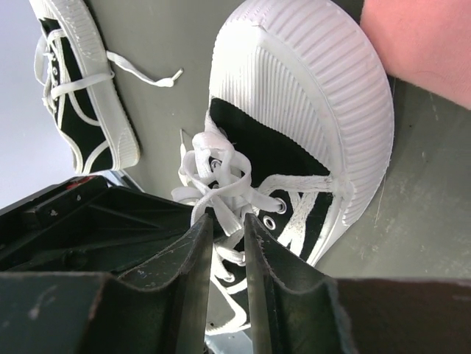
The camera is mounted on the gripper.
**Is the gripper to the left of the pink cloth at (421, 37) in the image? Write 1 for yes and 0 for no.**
1

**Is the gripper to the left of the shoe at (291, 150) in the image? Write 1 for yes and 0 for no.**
1

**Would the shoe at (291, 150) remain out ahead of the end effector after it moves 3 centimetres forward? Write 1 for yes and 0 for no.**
0

